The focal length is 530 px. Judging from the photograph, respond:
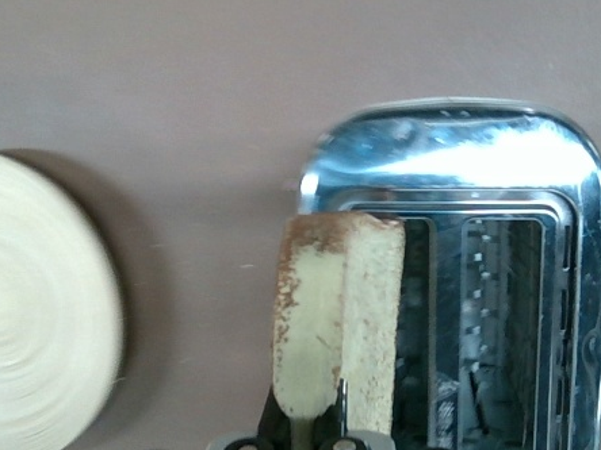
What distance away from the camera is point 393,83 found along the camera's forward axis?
1.366 feet

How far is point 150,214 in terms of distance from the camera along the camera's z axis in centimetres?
48.2

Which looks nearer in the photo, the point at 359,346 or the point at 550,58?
the point at 359,346

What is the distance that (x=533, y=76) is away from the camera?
391 millimetres

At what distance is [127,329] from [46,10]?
0.971 ft

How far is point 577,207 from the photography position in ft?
0.775

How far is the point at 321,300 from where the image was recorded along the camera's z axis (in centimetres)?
13.8

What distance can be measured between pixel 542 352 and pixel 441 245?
0.250 feet

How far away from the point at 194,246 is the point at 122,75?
6.41 inches

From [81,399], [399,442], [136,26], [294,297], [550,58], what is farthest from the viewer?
[81,399]

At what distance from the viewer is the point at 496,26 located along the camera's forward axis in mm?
393

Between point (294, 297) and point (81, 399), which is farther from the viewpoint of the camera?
point (81, 399)

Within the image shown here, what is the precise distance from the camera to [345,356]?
0.158m

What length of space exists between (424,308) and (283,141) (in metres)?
0.225

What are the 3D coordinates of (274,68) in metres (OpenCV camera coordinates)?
(-0.021, -0.131, 0.437)

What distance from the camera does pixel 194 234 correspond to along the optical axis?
474 millimetres

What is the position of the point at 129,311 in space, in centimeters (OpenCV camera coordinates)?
(-15.8, 8.0, 50.1)

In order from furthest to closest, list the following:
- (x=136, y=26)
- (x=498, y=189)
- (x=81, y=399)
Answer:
(x=81, y=399) → (x=136, y=26) → (x=498, y=189)

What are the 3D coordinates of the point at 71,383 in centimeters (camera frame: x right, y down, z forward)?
(-20.9, 14.5, 49.8)

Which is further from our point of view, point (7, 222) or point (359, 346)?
point (7, 222)

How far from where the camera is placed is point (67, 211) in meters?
0.468

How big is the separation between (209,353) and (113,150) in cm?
20.3

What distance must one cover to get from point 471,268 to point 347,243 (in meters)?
0.141
